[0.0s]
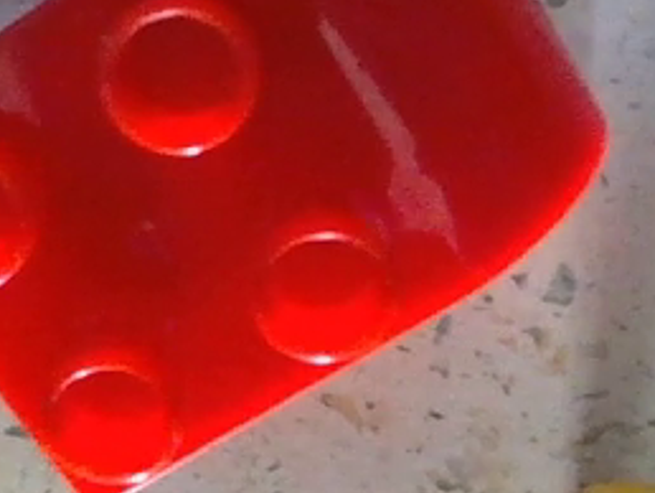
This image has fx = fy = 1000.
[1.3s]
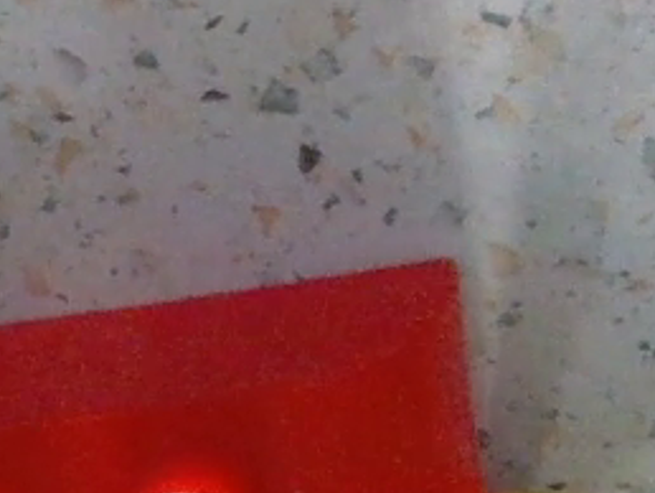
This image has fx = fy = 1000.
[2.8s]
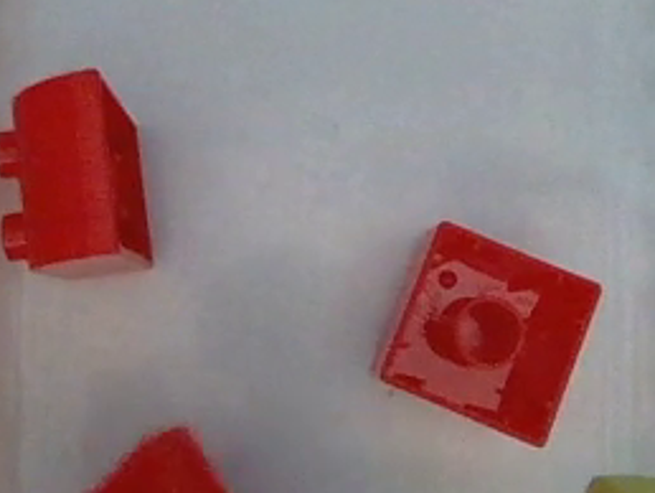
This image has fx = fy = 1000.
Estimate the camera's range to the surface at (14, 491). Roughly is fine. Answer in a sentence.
The surface at (14, 491) sits about 0.21m away.

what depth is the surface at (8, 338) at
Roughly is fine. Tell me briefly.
Somewhere near 0.21m.

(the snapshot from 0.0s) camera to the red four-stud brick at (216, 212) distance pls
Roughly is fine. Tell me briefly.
Depth: 0.06m.

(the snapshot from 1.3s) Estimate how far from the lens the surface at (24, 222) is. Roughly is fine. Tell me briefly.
0.08m.

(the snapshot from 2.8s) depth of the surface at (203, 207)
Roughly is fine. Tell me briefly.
About 0.21m.

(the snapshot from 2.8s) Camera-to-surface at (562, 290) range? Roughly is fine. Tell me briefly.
Close to 0.19m.

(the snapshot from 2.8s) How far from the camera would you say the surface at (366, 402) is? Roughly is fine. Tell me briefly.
Roughly 0.21m from the viewpoint.

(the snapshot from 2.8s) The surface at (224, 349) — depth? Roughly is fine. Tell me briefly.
Estimated at 0.21m.

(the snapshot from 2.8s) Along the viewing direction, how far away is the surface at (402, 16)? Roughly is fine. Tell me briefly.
Estimated at 0.22m.

